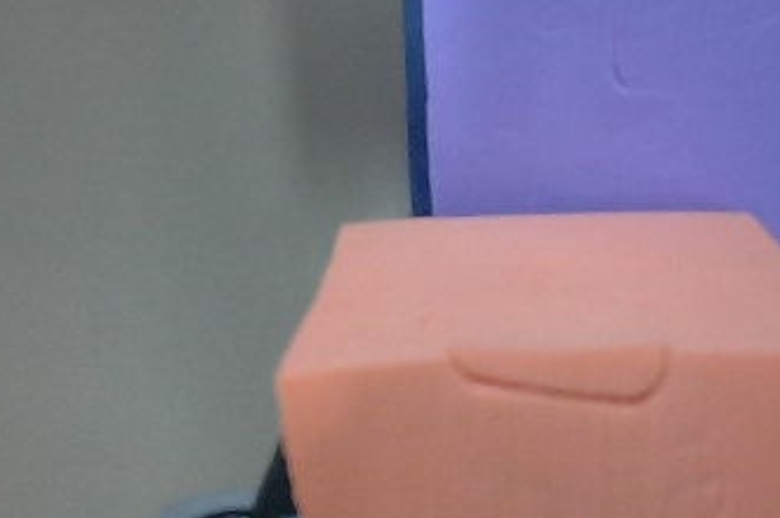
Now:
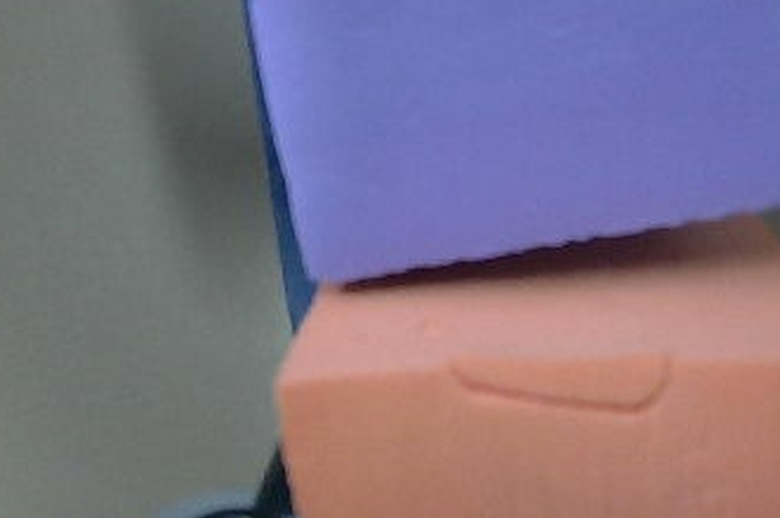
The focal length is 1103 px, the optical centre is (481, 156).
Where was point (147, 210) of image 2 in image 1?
[310, 249]
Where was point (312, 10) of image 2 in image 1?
[474, 117]
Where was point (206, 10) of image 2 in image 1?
[375, 97]
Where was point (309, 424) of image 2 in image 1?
moved
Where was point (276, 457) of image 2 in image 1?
on the gripper
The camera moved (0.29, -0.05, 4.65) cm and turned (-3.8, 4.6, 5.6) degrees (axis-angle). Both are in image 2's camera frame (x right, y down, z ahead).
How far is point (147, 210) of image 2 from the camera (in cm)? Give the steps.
Match in image 1: (310, 249)
Lens distortion: small
With the camera's turn undone = (310, 249) rotated by (3.8, -4.6, -5.6) degrees = (225, 197)
Parallax in x = 225 − 147 = 78 px
Pixels from centre = 225 − 481 = -256 px
Depth = (focal length × move right − pixels from centre × move ahead) / parallax = (1103 × 0.29 − (-256) × 4.65) / 78 = (319.87 − (-1190.4)) / 78 = 1510.27 / 78 = 19.4 cm
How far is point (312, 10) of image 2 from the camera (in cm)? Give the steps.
Match in image 1: (474, 117)
Lens distortion: small
With the camera's turn undone = (474, 117) rotated by (3.8, -4.6, -5.6) degrees = (378, 48)
Parallax in x = 378 − 312 = 66 px
Pixels from centre = 378 − 481 = -103 px
Depth = (focal length × move right − pixels from centre × move ahead) / parallax = (1103 × 0.29 − (-103) × 4.65) / 66 = (319.87 − (-478.95)) / 66 = 798.82 / 66 = 12.1 cm
